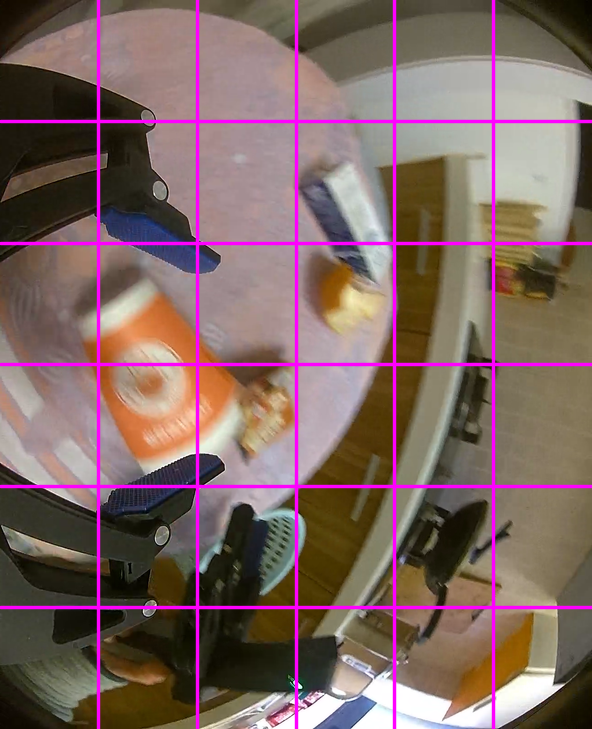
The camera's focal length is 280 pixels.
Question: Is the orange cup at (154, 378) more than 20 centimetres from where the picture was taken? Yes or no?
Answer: No.

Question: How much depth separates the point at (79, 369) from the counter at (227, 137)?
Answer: Approx. 2.6 centimetres.

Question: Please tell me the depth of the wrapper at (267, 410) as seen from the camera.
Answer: Approx. 24.8 centimetres.

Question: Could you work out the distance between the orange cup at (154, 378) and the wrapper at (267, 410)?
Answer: Approx. 12.8 centimetres.

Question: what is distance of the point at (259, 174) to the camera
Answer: Approx. 20.1 centimetres.

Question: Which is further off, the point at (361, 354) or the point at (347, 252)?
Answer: The point at (361, 354).

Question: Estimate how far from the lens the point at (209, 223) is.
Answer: Approx. 18.5 centimetres.

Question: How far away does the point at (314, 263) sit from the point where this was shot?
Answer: Approx. 27.1 centimetres.

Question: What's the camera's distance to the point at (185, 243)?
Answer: Approx. 8.5 centimetres.

